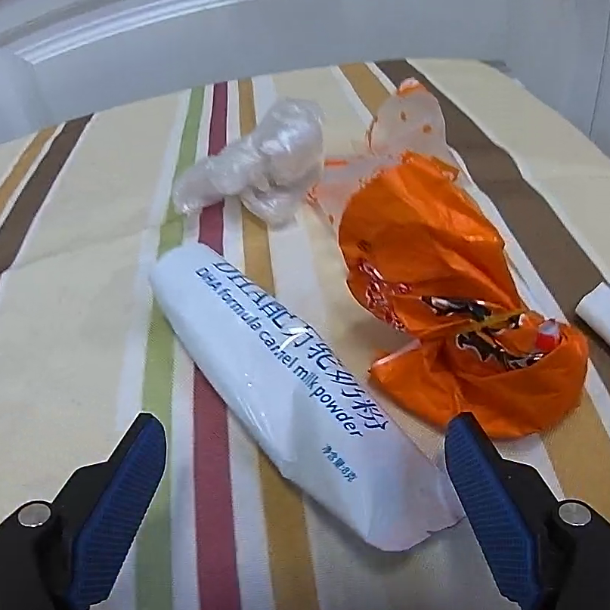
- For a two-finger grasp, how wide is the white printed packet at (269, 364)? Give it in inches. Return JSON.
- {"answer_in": 1.3}
